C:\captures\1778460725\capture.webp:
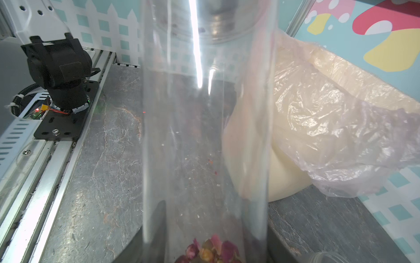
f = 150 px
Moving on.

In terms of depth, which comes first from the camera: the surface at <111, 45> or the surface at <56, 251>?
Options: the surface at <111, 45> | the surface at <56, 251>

the surface at <56, 251>

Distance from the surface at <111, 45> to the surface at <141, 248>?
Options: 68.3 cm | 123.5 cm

68.3 cm

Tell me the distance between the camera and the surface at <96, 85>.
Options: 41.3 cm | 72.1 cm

41.3 cm

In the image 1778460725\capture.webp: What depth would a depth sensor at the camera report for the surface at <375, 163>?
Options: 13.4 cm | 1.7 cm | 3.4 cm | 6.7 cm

13.4 cm

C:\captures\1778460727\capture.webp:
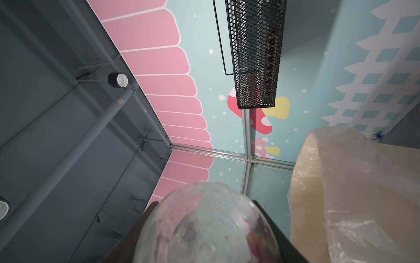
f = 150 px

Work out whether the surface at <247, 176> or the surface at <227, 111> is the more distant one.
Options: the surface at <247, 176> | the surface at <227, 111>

the surface at <247, 176>

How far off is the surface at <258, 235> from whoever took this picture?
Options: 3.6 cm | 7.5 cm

7.5 cm

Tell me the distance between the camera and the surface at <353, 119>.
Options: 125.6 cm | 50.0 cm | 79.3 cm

50.0 cm

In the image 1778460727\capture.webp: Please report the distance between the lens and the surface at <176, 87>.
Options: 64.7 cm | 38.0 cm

64.7 cm

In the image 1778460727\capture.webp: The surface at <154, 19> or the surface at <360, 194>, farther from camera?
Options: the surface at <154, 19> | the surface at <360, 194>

the surface at <154, 19>

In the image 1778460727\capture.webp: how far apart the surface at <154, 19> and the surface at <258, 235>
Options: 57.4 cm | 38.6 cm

57.4 cm

